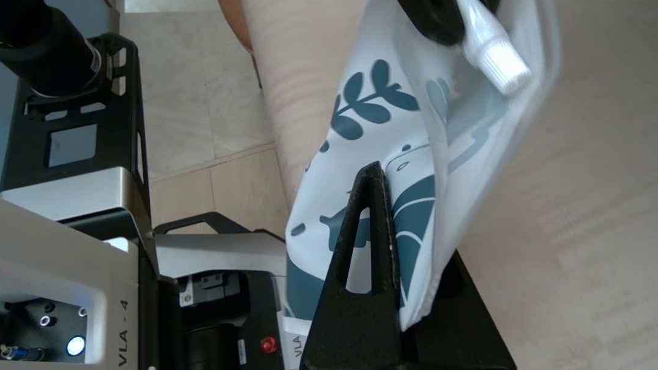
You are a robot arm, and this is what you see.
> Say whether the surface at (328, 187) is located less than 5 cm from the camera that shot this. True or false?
False.
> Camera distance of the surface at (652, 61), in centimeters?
24.1
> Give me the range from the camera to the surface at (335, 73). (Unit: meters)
0.281
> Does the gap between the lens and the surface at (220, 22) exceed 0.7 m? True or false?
True.
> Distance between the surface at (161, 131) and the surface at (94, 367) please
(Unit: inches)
43.6
